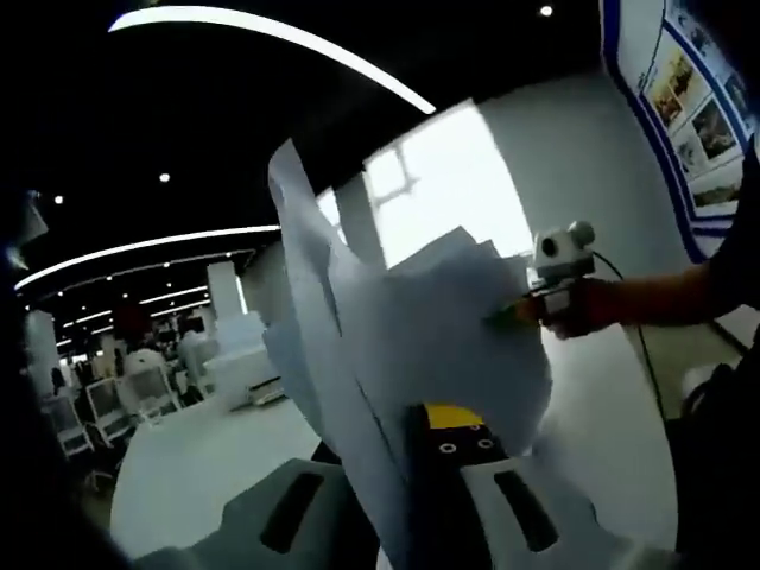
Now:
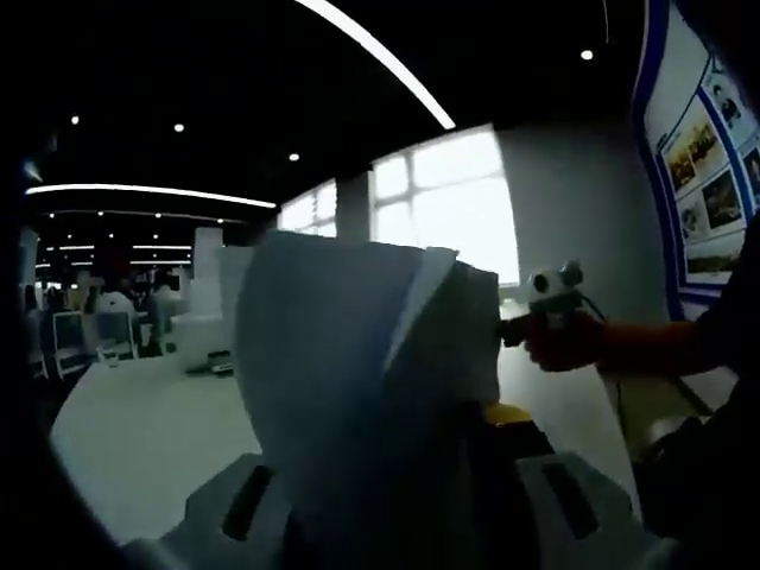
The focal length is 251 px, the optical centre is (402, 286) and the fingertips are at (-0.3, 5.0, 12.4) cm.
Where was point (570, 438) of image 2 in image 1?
[598, 407]
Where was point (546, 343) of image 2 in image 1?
[561, 310]
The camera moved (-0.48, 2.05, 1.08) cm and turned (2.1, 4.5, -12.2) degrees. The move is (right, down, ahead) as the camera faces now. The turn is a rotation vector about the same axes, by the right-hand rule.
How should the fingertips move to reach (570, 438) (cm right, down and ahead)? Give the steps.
Match in image 1: (598, 407)
Lens distortion: too large to triangulate
Depth ≈ 21.1 cm
Right of the camera ≈ 20.6 cm
Down from the camera ≈ 18.6 cm
Offset = (right, down, depth) − fingertips = (20.6, 18.6, 21.1) − (-0.3, 5.0, 12.4) = (20.9, 13.6, 8.7) cm
Would the fingertips close on that exact spot? no
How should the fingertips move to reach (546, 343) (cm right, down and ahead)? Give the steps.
Match in image 1: (561, 310)
Lens distortion: too large to triangulate
Depth ≈ 29.7 cm
Right of the camera ≈ 19.9 cm
Down from the camera ≈ 7.9 cm
Offset = (right, down, depth) − fingertips = (19.9, 7.9, 29.7) − (-0.3, 5.0, 12.4) = (20.2, 2.9, 17.3) cm
Would the fingertips close on that exact spot? no
